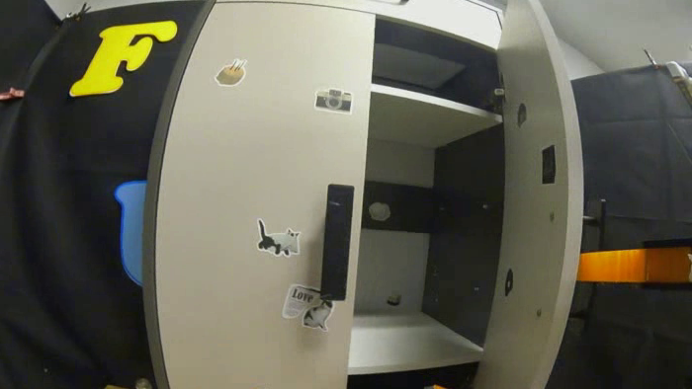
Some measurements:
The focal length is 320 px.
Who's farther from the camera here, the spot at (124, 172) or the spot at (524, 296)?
spot at (124, 172)

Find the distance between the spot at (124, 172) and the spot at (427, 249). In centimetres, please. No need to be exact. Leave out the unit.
81

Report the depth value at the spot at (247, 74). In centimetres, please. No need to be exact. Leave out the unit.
39

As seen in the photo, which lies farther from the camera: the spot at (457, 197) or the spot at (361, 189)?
spot at (457, 197)

